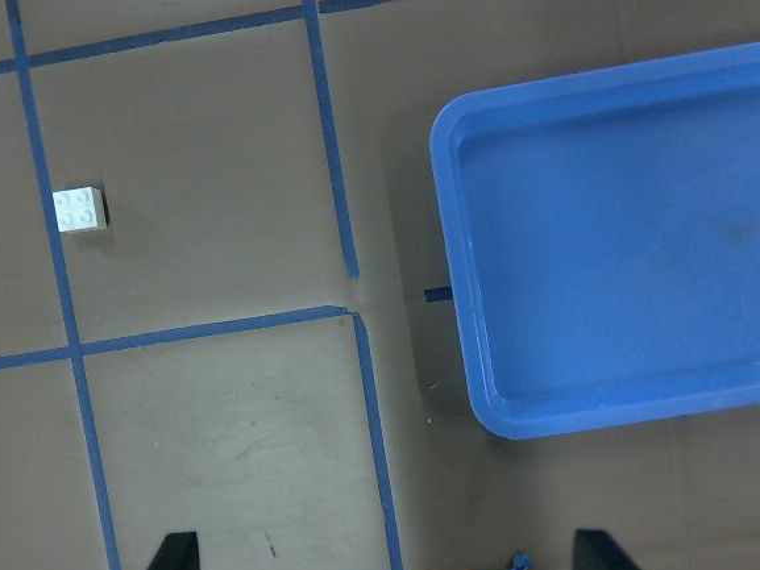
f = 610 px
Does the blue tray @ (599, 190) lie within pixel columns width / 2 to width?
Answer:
yes
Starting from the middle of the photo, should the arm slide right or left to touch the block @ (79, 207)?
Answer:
left
